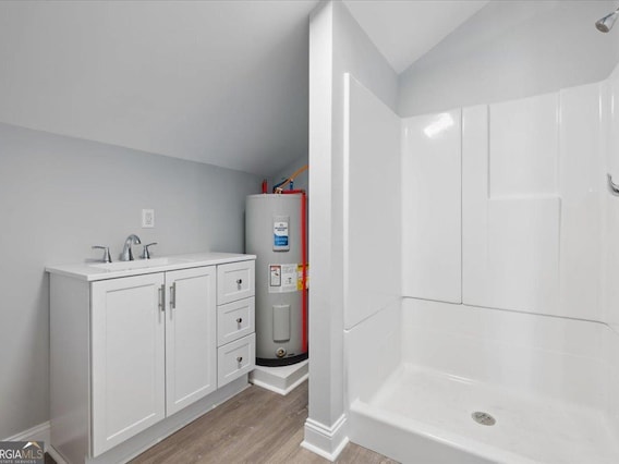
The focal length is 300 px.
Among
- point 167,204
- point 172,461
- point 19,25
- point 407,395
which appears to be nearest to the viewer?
point 19,25

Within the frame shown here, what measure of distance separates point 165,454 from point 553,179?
2.47 meters

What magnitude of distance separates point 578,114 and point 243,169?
7.49 feet

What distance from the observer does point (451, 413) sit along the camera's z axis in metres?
1.62

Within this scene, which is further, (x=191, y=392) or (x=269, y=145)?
(x=269, y=145)

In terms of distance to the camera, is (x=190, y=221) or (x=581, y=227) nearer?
(x=581, y=227)

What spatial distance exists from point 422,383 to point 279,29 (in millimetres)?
2205

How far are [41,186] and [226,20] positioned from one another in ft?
3.98

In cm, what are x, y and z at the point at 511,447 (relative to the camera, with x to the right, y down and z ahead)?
(93, 99, 135)

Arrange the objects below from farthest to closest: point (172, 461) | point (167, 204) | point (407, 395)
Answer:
point (167, 204) → point (407, 395) → point (172, 461)

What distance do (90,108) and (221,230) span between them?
1165 mm

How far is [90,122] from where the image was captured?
1.64m

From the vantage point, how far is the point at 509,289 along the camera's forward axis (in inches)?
68.2

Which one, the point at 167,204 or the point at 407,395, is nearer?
the point at 407,395

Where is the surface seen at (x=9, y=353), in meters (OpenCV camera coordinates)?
(-1.39, 0.57, 1.49)

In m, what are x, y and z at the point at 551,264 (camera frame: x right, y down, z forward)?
(1.35, 0.18, 1.61)

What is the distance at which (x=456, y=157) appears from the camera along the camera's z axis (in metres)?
1.89

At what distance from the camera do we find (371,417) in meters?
1.45

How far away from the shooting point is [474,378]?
1858mm

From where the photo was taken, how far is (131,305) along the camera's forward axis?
146 centimetres

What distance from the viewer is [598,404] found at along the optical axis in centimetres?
151

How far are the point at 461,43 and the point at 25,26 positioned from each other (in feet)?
7.45

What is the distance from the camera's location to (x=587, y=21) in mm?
1605
